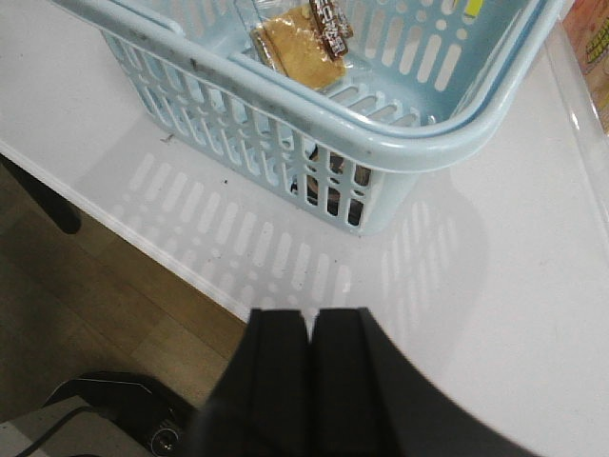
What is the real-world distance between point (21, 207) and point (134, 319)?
48.2cm

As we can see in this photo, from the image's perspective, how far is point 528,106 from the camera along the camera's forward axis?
47.9 centimetres

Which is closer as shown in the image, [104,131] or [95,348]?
[104,131]

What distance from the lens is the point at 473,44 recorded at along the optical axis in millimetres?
391

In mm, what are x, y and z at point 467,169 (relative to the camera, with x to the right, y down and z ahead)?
(157, -45, 445)

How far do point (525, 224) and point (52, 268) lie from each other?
3.921 feet

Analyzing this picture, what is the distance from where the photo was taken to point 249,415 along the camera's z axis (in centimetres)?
7.5

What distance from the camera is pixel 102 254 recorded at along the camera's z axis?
1.259 metres

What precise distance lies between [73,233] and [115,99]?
3.052 feet

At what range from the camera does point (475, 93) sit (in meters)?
0.256

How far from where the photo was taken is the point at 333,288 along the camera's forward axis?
1.293 feet

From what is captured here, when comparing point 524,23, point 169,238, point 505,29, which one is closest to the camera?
point 524,23

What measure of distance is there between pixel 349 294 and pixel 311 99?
19.8 cm

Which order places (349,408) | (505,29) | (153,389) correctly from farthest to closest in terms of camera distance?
(153,389) > (505,29) > (349,408)

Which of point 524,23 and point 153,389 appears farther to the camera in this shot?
point 153,389

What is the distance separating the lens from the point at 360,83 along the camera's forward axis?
0.481 m

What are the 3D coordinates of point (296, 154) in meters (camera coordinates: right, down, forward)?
(-0.004, -0.044, 0.325)

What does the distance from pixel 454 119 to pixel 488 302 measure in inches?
8.23

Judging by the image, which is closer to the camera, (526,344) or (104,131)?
(526,344)

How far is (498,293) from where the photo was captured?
393 millimetres

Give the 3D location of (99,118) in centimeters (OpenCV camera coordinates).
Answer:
(-19.9, -9.7, 46.5)

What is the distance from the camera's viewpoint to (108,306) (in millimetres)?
1203

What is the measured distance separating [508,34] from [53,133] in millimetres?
403
